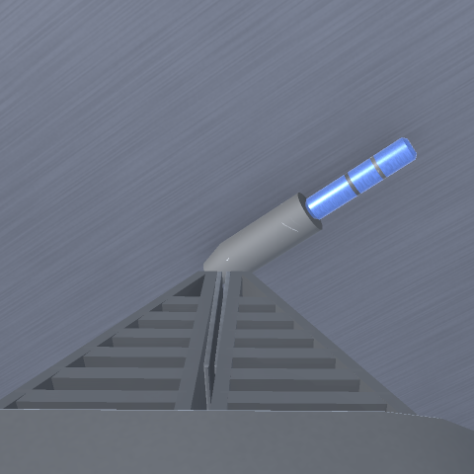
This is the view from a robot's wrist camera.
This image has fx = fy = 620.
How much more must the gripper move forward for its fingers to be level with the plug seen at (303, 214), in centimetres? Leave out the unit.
3.5
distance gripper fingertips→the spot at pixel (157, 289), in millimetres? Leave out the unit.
60
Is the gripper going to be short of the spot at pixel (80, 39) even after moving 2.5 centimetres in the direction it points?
yes
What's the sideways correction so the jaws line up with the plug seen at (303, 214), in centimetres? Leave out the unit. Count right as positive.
+1.7
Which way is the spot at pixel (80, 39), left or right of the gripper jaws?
left
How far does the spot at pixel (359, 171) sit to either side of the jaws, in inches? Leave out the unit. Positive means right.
+1.2
